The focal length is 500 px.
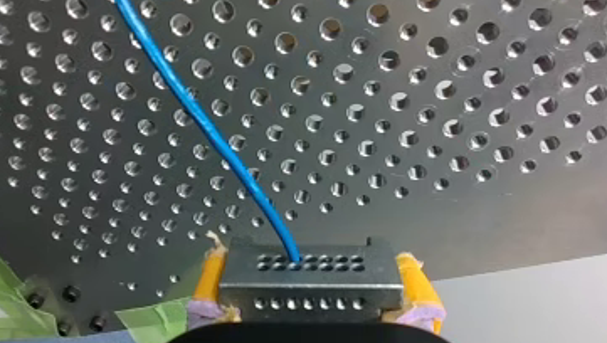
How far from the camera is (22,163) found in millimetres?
274

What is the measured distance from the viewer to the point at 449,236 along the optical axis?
0.893ft

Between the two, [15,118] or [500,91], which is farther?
[15,118]

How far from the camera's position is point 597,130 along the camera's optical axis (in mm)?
229

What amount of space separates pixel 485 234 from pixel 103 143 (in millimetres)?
204

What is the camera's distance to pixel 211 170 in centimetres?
26.1

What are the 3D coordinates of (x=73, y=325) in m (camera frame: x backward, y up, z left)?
(-0.347, -0.106, 0.159)

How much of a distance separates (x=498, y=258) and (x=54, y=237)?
0.257 meters

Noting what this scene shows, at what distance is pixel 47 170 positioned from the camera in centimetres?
27.2

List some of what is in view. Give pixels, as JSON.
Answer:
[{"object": "connector", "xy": [308, 291]}]

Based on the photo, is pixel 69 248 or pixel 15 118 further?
pixel 69 248

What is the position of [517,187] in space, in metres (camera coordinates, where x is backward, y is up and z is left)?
(-0.250, -0.008, -0.105)

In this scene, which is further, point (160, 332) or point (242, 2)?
point (160, 332)

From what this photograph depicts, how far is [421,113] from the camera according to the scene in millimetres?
235

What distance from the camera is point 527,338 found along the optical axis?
320mm

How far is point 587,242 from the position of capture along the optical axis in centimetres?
26.6

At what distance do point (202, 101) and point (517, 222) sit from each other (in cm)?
17.1

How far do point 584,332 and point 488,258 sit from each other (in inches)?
3.68
